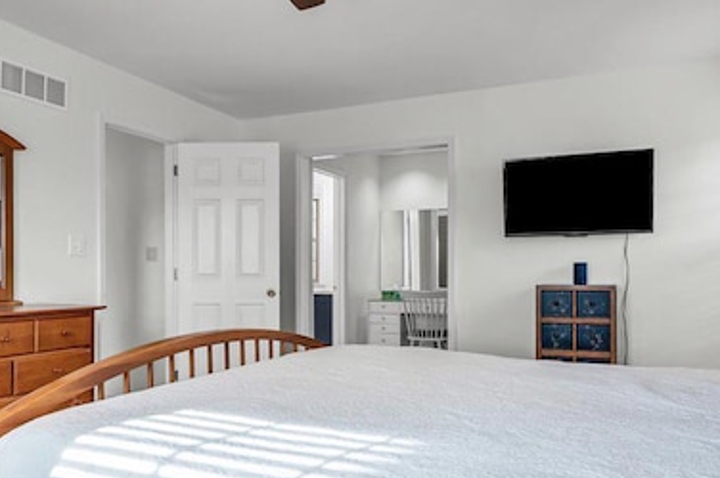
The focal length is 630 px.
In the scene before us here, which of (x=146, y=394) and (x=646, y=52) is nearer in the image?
(x=146, y=394)

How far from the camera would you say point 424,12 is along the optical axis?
345 centimetres

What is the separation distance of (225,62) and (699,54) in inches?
116

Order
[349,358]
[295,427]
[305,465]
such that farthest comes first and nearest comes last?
[349,358] > [295,427] > [305,465]

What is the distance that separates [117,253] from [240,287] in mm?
1123

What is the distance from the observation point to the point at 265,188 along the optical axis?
4.73 metres

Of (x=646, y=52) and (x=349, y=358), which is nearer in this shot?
(x=349, y=358)

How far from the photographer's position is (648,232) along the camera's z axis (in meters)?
4.41

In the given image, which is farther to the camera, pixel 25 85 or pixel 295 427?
pixel 25 85

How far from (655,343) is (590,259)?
2.24 ft

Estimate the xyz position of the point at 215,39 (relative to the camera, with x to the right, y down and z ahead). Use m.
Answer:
(-0.84, -1.14, 3.66)

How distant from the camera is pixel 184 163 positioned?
4.62 m

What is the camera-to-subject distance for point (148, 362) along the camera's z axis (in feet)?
5.61

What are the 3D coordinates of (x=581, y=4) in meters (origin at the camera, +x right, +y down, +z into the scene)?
(1.09, -1.16, 3.48)

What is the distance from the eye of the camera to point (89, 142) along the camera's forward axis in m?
3.80

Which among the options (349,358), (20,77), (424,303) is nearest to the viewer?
(349,358)

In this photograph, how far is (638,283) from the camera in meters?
4.43

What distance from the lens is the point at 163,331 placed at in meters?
5.28

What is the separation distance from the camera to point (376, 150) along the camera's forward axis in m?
5.12

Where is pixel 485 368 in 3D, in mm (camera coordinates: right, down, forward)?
(406, 431, 2112)

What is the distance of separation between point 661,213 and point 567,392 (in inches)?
123

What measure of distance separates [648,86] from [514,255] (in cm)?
136

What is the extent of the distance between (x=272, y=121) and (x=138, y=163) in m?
1.20
